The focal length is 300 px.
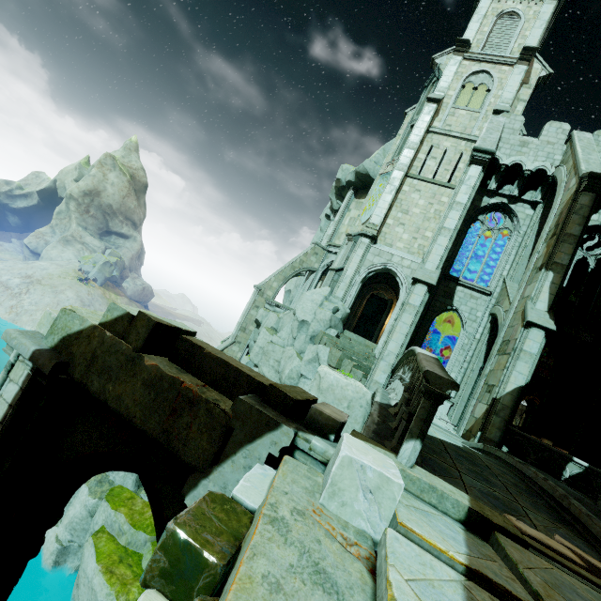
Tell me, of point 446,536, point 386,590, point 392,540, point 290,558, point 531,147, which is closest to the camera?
point 386,590

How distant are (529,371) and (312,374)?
357 inches

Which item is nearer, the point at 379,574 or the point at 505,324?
the point at 379,574

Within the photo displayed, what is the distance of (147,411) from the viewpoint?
3520mm

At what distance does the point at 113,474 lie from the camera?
14906 millimetres

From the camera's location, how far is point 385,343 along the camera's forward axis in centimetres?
1223

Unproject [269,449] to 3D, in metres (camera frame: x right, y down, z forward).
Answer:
(-0.31, 1.50, 3.03)

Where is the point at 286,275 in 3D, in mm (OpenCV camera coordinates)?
(-1176, -2149, 25953)

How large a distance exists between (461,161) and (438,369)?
20.2 meters

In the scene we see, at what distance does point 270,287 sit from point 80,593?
64.2ft

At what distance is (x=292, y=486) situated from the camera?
2.39 metres

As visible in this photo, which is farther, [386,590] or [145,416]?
[145,416]

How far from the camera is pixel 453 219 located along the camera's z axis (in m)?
12.9

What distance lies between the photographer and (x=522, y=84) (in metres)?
20.0

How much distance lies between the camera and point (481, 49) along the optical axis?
70.0 ft

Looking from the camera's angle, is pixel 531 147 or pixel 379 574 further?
pixel 531 147

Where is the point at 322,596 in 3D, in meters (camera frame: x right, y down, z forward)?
(0.11, 1.48, 1.50)

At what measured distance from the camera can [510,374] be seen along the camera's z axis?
1083cm

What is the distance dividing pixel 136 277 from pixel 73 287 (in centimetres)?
1424

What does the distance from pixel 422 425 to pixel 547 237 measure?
14.5m

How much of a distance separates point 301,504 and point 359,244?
1795 centimetres

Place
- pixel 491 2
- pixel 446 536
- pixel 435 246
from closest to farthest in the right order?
pixel 446 536 < pixel 435 246 < pixel 491 2

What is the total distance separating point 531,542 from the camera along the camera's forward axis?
3.14 m
